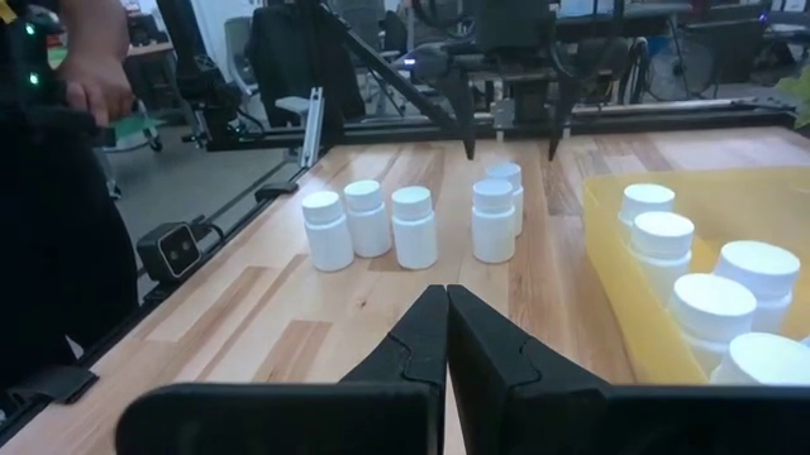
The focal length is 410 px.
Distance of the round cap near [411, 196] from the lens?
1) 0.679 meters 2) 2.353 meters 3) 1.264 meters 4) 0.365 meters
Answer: 4
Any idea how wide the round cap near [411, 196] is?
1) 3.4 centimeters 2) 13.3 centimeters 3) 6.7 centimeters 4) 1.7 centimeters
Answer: 1
